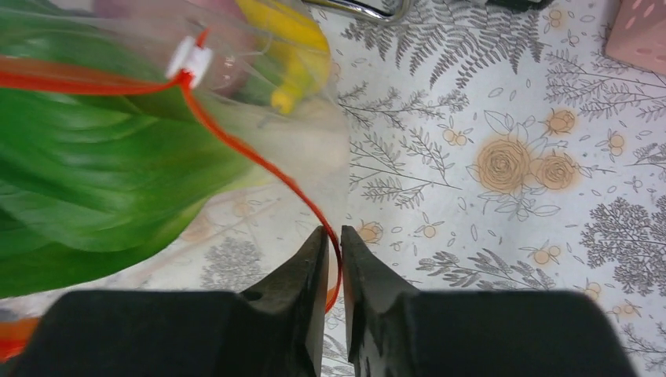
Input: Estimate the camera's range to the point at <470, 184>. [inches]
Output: roughly 10.5 inches
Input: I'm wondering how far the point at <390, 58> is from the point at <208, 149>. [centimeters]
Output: roughly 18.3 centimeters
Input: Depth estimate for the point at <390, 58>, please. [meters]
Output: roughly 0.268 meters
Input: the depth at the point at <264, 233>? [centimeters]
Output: roughly 27.3 centimeters
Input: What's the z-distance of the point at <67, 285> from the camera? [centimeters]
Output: roughly 12.4 centimeters
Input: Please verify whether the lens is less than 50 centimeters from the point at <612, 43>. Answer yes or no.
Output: yes
